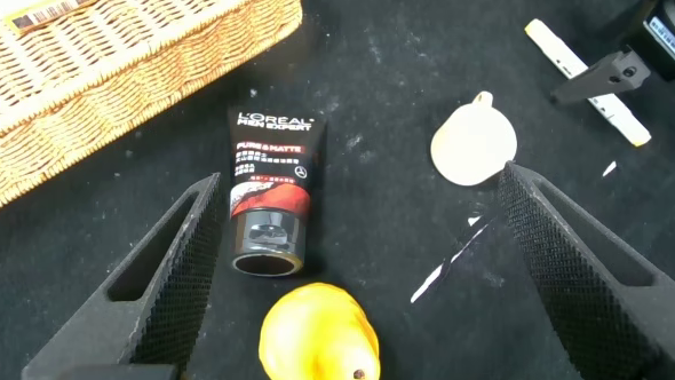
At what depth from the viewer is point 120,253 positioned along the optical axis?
24.3cm

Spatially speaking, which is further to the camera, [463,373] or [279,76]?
[279,76]

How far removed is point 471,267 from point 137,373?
264 mm

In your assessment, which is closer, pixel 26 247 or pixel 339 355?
pixel 339 355

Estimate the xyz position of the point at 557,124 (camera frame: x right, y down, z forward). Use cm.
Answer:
(20.2, -6.0, 34.0)

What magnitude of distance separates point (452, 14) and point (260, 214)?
27.7 cm

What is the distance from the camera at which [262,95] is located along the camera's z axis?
296mm

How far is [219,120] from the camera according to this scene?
28.3cm

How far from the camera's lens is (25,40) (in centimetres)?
26.5

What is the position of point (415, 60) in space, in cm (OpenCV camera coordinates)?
(7.0, -11.7, 33.3)

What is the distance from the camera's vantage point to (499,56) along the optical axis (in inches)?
13.85

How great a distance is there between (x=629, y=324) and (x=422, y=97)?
0.911 ft

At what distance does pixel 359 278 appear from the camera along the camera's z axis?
266 mm

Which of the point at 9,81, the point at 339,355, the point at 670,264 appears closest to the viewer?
the point at 339,355

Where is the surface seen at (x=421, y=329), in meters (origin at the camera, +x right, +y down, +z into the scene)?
(0.060, 0.099, 0.262)

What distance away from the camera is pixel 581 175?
32.8cm

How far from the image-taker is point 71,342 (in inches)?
2.52

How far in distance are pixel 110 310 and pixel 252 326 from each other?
187 millimetres

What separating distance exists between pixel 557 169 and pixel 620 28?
19.8 centimetres

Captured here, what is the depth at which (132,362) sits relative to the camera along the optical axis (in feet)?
0.206

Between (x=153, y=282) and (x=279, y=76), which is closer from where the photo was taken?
(x=153, y=282)

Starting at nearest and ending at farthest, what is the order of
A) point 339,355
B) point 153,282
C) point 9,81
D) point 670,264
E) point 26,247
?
point 153,282 < point 339,355 < point 26,247 < point 9,81 < point 670,264

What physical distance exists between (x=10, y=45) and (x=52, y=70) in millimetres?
35
